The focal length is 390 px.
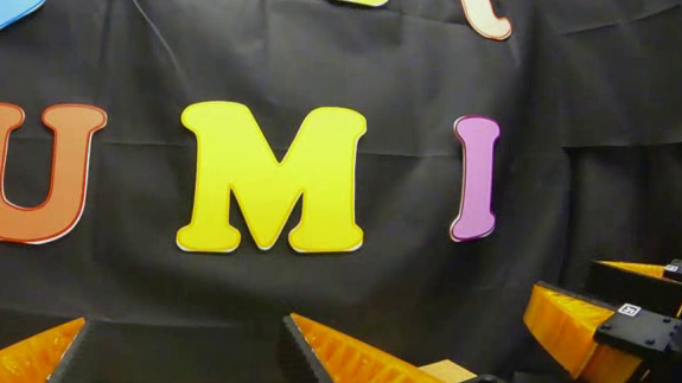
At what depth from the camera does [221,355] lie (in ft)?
2.057

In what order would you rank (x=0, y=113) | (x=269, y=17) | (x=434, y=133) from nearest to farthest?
(x=0, y=113) → (x=269, y=17) → (x=434, y=133)

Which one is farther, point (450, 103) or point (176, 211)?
point (450, 103)

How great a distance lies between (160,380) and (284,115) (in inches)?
24.40

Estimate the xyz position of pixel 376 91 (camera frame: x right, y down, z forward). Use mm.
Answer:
(85, -230, 775)

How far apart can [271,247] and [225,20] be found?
1.642 ft

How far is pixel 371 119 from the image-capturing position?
76.2cm

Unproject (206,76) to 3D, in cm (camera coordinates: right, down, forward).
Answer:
(-23.3, -24.0, 62.7)

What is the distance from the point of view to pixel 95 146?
53.7 centimetres

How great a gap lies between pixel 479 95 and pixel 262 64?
531 mm

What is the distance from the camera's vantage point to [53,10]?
0.499 metres

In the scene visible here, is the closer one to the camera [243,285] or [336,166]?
[243,285]

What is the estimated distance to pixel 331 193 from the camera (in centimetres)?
71.4

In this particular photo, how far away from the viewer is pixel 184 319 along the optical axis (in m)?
0.596

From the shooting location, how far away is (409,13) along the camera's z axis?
83.6 cm

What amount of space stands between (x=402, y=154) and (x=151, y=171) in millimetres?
492

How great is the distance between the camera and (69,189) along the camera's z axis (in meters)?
0.516

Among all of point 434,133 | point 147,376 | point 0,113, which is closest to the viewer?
point 0,113

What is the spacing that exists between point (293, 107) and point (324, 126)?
71mm

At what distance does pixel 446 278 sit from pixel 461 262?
5.4 centimetres

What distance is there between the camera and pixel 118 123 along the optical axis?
557 millimetres

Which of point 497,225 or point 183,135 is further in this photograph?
point 497,225

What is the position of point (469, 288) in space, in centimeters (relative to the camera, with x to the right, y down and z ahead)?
(32.5, 25.5, 85.2)
